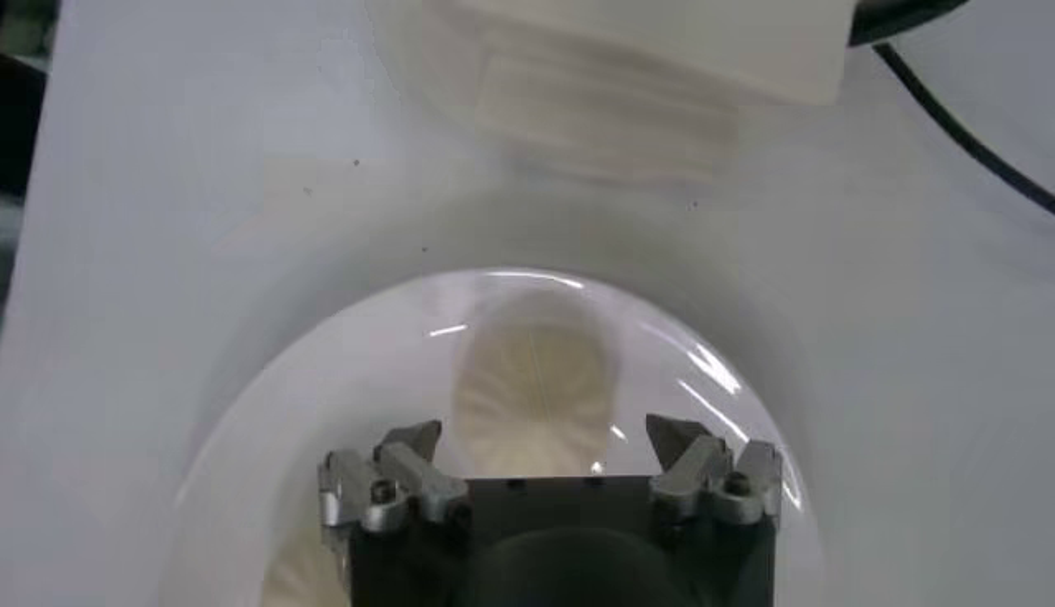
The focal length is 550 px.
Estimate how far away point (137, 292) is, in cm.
27.9
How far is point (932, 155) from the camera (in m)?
0.334
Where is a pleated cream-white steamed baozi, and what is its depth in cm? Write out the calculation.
Location: (534, 373)
Opposite edges: (454, 400), (612, 400)
Apparent size = 612 - 454 = 158 px
Real size ≈ 8.3 cm
Depth = focal length · real size / apparent size = 550 · 8.3 / 158 = 28.9 cm
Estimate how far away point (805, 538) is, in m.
0.280
